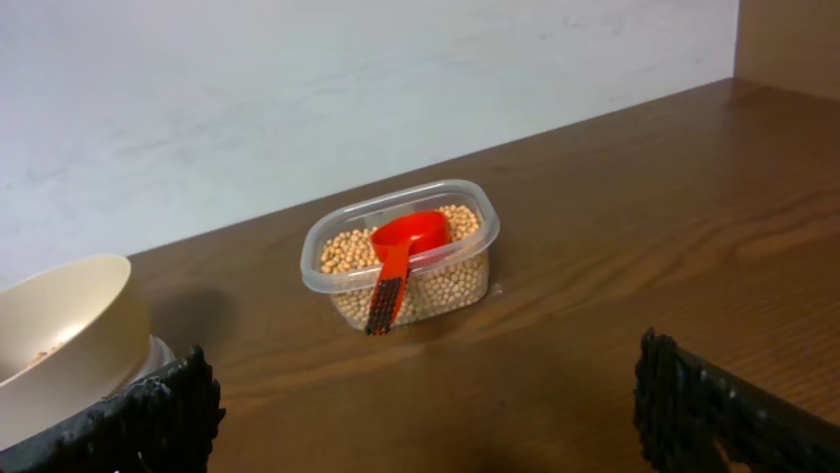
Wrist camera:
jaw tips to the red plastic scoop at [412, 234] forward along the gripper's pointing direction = 25.1 cm
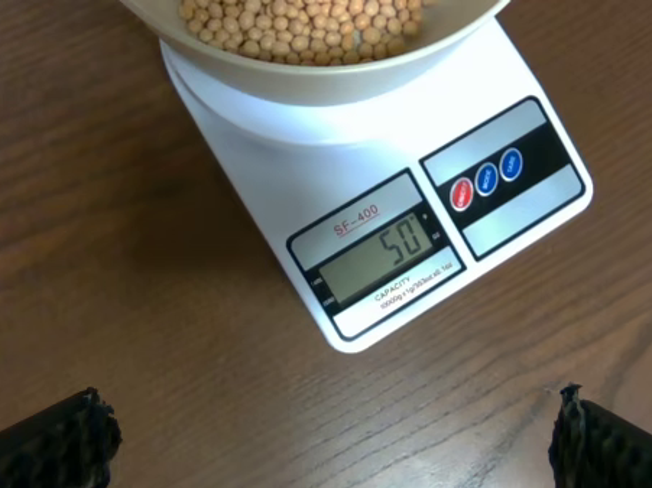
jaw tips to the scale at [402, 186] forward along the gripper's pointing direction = 13.9 cm
